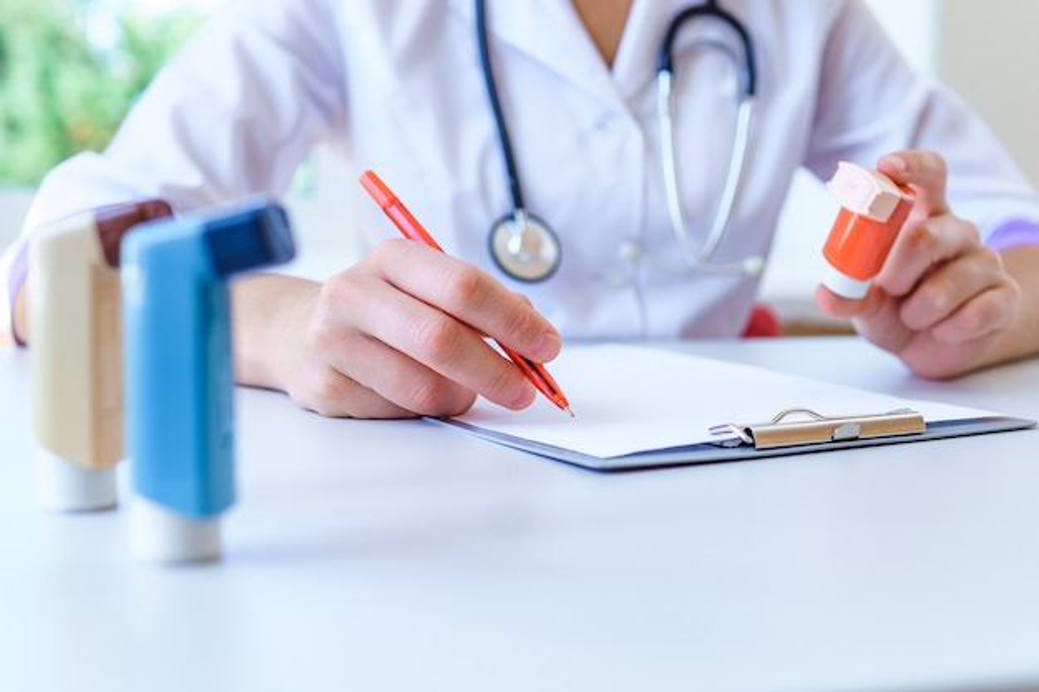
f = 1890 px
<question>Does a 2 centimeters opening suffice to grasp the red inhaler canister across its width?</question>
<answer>No.</answer>
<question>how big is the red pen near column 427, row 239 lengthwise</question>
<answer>14.2 centimeters.</answer>
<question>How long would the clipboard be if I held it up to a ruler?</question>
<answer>26.9 centimeters.</answer>
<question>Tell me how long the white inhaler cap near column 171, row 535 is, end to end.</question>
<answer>3.2 centimeters.</answer>
